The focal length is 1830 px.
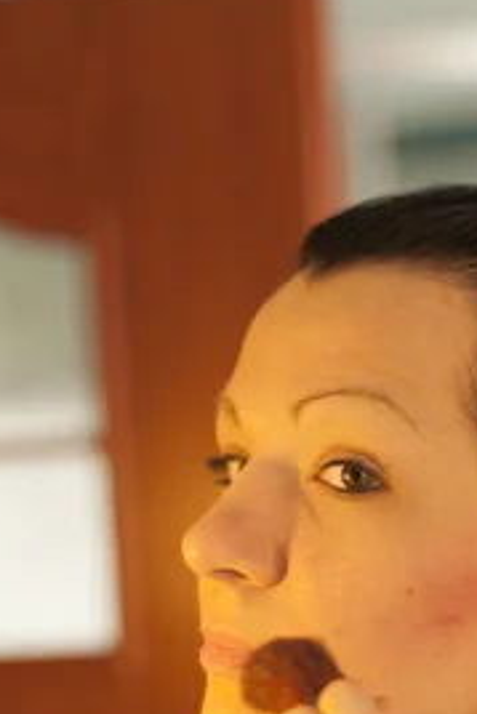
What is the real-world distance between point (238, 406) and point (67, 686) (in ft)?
2.69

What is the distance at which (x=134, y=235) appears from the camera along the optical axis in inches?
53.5

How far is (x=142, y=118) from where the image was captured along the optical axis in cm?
137

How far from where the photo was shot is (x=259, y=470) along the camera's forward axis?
1.89 ft

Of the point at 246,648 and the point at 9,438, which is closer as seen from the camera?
the point at 246,648

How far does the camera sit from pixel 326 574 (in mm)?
567

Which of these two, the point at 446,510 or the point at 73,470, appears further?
the point at 73,470

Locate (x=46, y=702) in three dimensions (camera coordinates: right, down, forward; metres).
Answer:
(-0.15, 0.26, 1.38)

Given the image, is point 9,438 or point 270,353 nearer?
point 270,353

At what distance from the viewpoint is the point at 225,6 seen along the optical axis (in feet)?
4.44

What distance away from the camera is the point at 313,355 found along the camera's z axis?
1.93 ft

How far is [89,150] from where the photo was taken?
1379 mm

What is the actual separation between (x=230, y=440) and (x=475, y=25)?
201cm

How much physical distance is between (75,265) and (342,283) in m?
0.80

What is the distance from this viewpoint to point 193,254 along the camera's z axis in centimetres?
134

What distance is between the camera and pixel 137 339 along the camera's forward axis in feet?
4.43

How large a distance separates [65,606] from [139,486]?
11 centimetres

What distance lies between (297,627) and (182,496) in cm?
80

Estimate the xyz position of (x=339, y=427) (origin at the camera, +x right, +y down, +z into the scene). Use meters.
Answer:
(0.03, 0.02, 0.57)

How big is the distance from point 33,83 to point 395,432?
88 cm

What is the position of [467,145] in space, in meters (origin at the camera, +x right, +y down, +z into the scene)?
(0.39, -0.36, 3.09)
